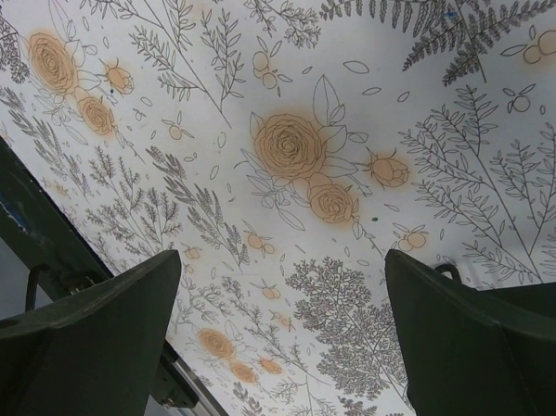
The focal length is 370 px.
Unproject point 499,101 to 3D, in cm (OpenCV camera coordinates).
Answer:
(9.7, -4.6, 15.6)

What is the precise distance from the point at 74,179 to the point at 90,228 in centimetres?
5.0

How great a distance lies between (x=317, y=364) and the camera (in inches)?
11.80

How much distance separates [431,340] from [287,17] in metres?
0.152

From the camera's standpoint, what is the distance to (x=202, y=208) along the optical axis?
25.9cm

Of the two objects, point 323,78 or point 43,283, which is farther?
point 43,283

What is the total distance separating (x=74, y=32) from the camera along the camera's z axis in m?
0.225

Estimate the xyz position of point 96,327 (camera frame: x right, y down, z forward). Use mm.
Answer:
(-42, 28, 84)

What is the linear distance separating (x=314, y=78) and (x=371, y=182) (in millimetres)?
63

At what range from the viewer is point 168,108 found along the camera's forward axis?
226 mm

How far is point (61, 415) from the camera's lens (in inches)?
2.88

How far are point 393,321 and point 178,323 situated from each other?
20.6 centimetres

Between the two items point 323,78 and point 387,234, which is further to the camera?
point 387,234

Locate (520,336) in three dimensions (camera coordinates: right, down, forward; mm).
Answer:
(43, 23, 63)

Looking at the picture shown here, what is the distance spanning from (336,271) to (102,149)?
0.620 feet

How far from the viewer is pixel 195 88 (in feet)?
0.695

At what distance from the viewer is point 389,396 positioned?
285mm

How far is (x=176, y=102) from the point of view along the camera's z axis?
0.727 ft

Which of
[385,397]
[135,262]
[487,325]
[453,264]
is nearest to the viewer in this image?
[487,325]

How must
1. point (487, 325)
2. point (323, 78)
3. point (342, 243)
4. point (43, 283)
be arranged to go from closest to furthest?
point (487, 325) < point (323, 78) < point (342, 243) < point (43, 283)

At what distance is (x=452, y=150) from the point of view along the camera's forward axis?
174mm

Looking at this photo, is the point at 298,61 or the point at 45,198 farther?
the point at 45,198

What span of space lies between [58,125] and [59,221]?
110mm
